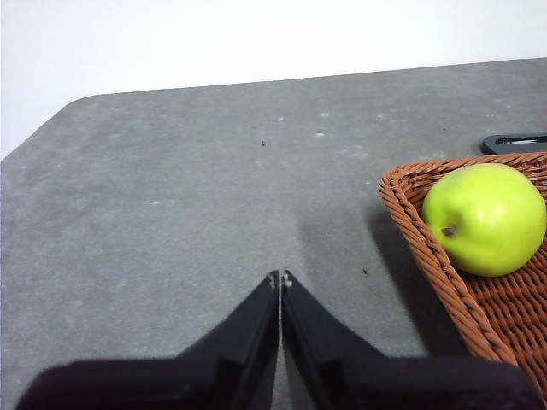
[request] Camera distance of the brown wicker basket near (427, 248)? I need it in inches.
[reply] Somewhere near 8.6 inches.
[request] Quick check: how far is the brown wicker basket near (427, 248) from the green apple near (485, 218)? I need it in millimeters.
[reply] Somewhere around 42 millimeters.
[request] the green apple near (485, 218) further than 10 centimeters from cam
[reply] yes
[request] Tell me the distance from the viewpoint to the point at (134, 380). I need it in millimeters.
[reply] It's 53 millimeters away.
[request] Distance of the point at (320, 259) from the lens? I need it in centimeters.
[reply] I'd say 31.4 centimeters.
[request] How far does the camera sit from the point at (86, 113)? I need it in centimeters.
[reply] Its depth is about 65.6 centimeters.
